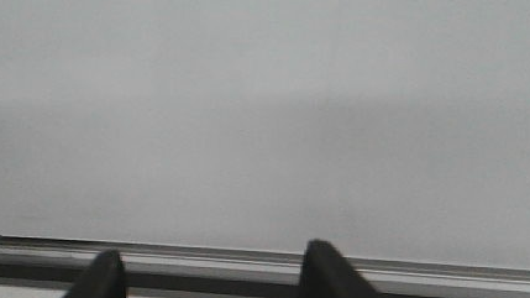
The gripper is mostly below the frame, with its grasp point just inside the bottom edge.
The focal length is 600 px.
Gripper-to-blank whiteboard at 210,26 alignment offset, please.
Answer: Left by 0.0 centimetres, then up by 2.2 centimetres
How far forward is the blank whiteboard at 210,26, measured from the fingertips along where the gripper points?
Answer: 14.7 centimetres
